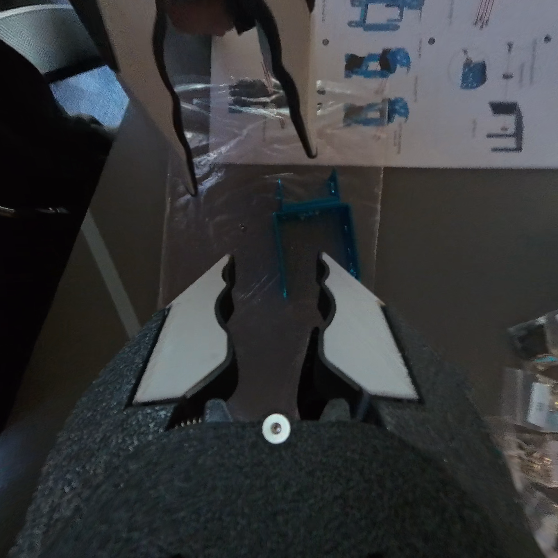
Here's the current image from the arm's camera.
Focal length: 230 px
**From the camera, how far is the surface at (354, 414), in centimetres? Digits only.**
6.7

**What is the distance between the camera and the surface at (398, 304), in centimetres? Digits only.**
19.1

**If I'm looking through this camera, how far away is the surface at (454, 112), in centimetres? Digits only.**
19.0

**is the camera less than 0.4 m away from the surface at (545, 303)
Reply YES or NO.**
YES

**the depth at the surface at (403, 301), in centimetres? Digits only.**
19.1

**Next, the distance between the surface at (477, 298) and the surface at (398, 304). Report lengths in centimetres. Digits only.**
6.3

